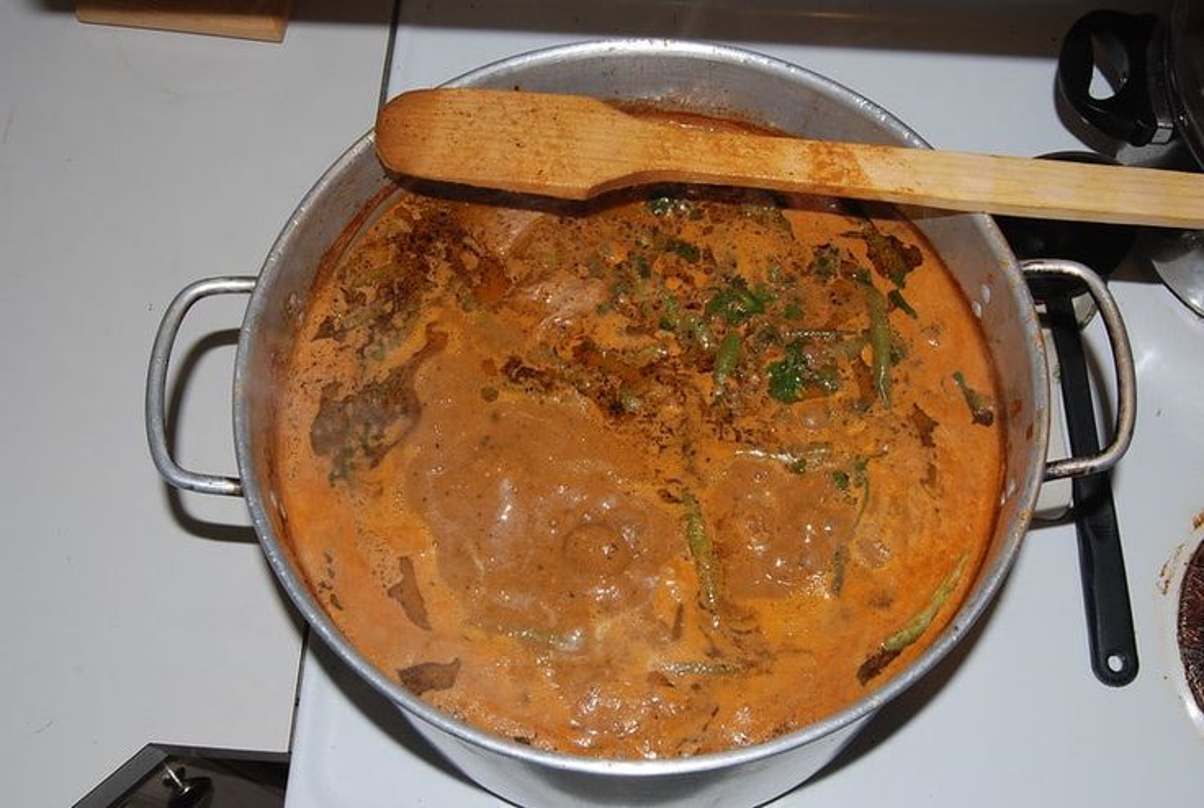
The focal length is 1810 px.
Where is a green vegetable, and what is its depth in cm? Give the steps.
Pixel: (879, 342)
Edge pixels: (871, 283), (884, 406)
Apparent size = √((884 - 871)² + (406 - 283)²) = 124 px
Actual size ≈ 6.3 cm
Distance = focal length · actual size / apparent size = 1810 · 6.3 / 124 = 92.0 cm
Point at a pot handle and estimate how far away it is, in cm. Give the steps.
Pixel: (1118, 365)
Edge pixels: (1085, 267), (1109, 466)
Apparent size = √((1109 - 1085)² + (466 - 267)²) = 200 px
Actual size ≈ 9.3 cm
Distance = focal length · actual size / apparent size = 1810 · 9.3 / 200 = 84.2 cm
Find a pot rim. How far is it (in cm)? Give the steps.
Pixel: (581, 759)
Edge pixels: (247, 491), (1046, 426)
Apparent size = √((1046 - 247)² + (491 - 426)²) = 802 px
Actual size ≈ 34.7 cm
Distance = focal length · actual size / apparent size = 1810 · 34.7 / 802 = 78.3 cm
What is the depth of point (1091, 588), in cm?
94.9
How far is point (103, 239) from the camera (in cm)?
105.3
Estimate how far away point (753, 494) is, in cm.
88.3
